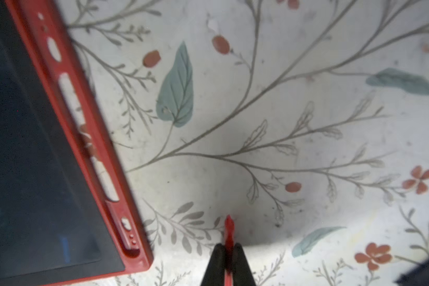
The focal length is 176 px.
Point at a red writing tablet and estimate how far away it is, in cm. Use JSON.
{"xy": [28, 163], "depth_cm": 8.8}
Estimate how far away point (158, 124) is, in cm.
8.4
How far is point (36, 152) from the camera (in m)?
0.09
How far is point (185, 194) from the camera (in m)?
0.09
